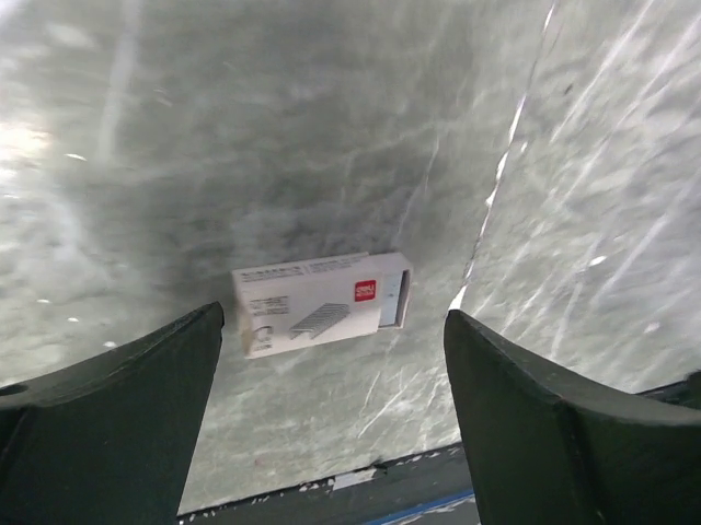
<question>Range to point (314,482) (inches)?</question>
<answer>Around 10 inches.</answer>
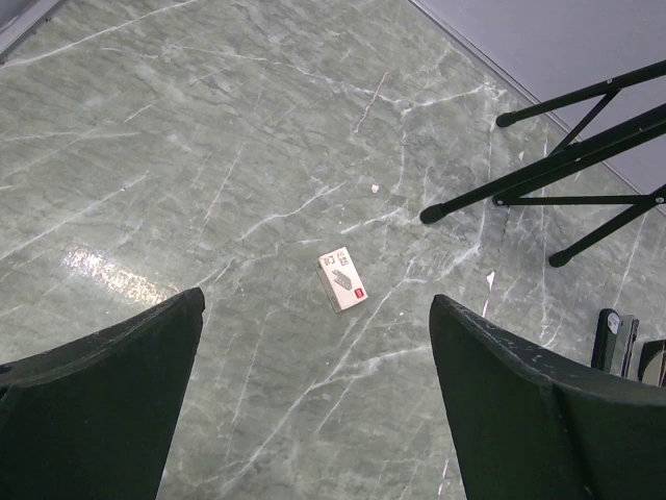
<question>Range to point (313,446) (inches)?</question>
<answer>Around 14 inches.</answer>
